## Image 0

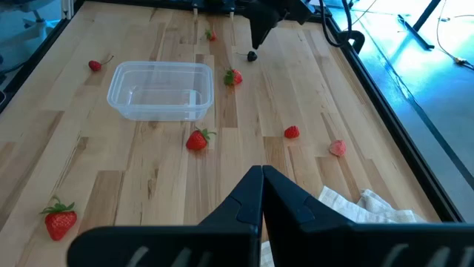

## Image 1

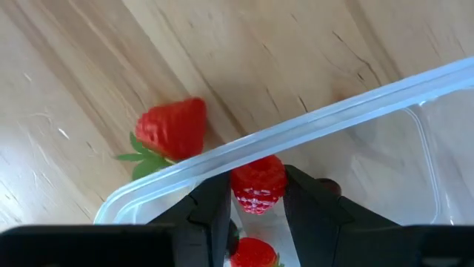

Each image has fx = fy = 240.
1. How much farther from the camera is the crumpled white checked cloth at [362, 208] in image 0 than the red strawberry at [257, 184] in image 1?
28.5 centimetres
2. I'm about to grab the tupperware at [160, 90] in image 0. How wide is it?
around 18.0 centimetres
